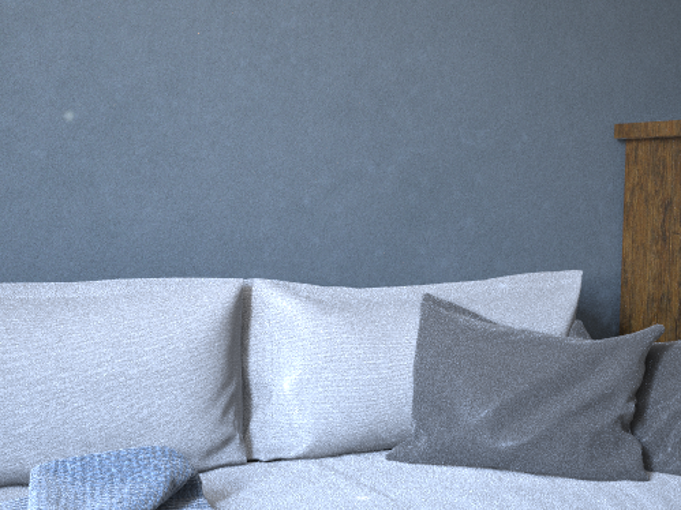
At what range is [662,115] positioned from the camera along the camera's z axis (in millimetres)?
3368

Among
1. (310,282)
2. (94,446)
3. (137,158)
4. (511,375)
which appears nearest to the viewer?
(94,446)

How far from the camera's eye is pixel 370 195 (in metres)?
2.94

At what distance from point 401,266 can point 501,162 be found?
39cm

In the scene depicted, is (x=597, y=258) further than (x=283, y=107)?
Yes

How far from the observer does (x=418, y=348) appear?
8.27ft

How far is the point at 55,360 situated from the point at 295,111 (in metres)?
0.93

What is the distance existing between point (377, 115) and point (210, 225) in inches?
20.0

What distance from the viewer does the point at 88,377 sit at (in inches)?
87.6

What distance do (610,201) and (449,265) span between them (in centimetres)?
54

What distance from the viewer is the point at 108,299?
233cm

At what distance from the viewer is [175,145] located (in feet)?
8.86

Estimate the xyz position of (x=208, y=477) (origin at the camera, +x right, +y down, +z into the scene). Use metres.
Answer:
(-0.26, 0.44, 2.35)

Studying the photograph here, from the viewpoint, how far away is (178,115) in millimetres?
2700

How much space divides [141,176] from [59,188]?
186 mm

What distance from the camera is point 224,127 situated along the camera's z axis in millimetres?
2753

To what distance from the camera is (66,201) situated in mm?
2589

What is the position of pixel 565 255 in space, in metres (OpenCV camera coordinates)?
(0.60, 0.00, 3.24)

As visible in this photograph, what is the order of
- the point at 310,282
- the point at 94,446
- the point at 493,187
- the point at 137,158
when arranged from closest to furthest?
the point at 94,446 < the point at 137,158 < the point at 310,282 < the point at 493,187

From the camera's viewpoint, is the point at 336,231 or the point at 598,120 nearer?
the point at 336,231

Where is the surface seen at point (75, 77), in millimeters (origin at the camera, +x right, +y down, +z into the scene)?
(-569, -382, 2585)

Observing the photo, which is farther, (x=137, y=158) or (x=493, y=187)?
(x=493, y=187)

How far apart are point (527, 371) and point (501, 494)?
28cm
